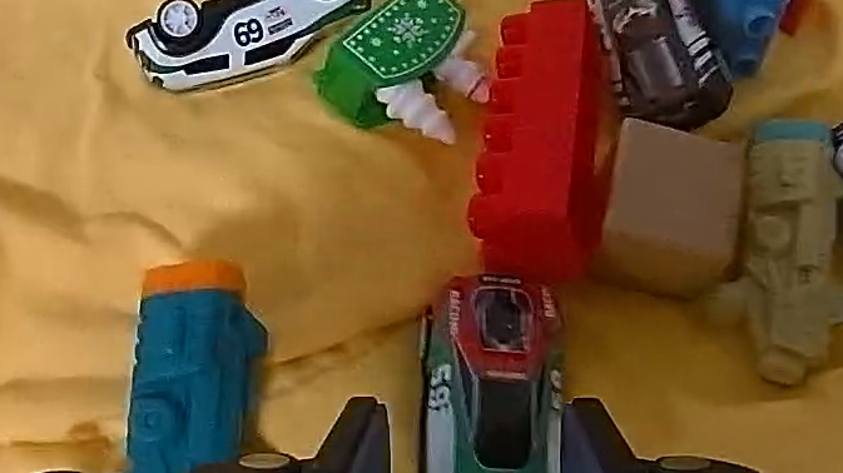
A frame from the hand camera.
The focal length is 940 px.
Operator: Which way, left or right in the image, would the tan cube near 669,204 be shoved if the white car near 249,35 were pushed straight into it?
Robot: right
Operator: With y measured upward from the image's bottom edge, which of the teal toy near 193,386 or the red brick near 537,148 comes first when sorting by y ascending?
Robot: the teal toy
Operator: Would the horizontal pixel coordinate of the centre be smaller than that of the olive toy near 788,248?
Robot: yes
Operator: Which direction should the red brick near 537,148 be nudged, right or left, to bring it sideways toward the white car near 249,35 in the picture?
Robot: left
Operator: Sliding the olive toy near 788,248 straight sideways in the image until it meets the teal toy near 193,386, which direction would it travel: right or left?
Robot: left
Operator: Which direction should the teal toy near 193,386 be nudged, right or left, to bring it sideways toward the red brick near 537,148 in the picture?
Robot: right
